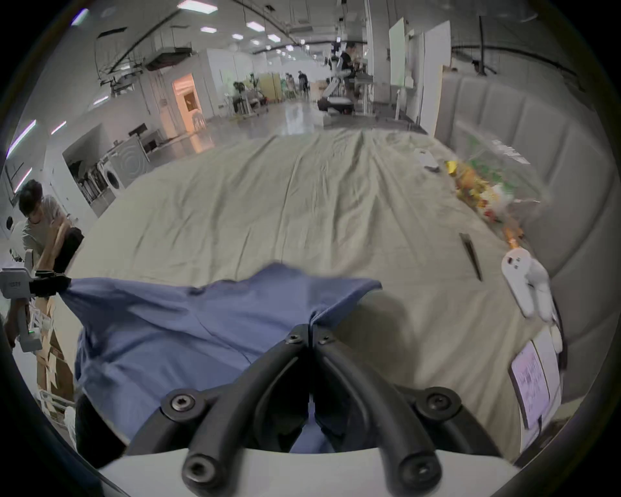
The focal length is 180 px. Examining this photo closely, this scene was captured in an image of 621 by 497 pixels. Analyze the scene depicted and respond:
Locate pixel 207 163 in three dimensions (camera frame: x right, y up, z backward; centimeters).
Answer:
(-44.2, 36.3, -64.9)

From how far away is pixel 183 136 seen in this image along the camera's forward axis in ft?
14.861

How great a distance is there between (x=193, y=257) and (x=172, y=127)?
8189mm

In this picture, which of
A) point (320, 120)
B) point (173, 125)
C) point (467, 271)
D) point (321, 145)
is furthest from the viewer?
point (173, 125)

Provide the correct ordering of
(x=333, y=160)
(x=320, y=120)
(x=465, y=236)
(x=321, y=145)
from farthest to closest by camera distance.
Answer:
(x=320, y=120), (x=321, y=145), (x=333, y=160), (x=465, y=236)

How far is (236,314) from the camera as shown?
21.4 centimetres

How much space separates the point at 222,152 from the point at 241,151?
137 mm

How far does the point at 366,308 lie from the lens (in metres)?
0.231

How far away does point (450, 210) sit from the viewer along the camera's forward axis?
1.081 feet

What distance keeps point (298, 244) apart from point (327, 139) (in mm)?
542

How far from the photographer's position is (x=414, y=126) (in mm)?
2388

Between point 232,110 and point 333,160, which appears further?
point 232,110

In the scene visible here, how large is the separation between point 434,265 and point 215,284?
35.4 cm

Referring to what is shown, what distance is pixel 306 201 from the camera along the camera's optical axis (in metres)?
0.385

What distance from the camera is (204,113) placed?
4.744m

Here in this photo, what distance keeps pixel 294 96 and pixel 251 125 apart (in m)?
3.274

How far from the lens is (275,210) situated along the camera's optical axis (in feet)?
1.239

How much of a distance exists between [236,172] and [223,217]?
231 mm

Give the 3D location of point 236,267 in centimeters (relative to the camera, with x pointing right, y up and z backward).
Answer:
(-12.6, -3.2, -29.4)

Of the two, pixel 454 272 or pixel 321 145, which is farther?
pixel 321 145

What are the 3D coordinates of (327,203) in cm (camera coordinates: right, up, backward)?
(3.5, 9.5, -37.5)

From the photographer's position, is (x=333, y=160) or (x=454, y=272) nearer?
(x=454, y=272)

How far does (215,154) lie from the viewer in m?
0.716
